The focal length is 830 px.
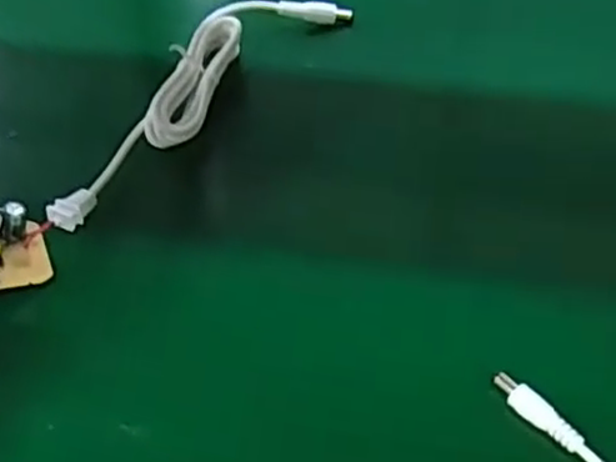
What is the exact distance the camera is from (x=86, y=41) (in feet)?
1.865

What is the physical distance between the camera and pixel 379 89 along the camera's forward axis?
0.456 m

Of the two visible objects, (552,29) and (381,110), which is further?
(552,29)

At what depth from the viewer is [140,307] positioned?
370 mm

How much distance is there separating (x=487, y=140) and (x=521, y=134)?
18 mm

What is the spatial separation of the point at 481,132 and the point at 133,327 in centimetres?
21.5

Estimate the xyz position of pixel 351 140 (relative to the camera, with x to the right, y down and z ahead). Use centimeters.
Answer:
(2.3, -4.8, 44.9)

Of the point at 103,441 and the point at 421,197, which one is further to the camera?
the point at 421,197

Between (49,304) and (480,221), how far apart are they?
0.740 feet

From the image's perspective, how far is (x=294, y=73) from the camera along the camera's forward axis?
44.6 cm

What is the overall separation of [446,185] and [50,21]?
29.1 cm

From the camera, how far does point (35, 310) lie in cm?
35.7

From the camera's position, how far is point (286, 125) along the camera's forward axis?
0.440 m

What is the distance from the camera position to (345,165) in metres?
0.447

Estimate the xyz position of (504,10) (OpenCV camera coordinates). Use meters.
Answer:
(0.132, -0.148, 0.576)

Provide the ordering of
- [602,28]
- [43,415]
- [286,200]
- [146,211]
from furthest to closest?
1. [602,28]
2. [286,200]
3. [146,211]
4. [43,415]

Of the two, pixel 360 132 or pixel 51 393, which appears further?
pixel 360 132

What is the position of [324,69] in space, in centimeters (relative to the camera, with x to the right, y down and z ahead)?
(0.8, -8.7, 45.4)

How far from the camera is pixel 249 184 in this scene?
0.424m

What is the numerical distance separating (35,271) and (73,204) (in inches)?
1.35

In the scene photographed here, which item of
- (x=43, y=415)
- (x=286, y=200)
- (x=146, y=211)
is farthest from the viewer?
(x=286, y=200)

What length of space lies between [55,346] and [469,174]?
234 mm

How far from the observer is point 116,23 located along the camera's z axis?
1.893 feet
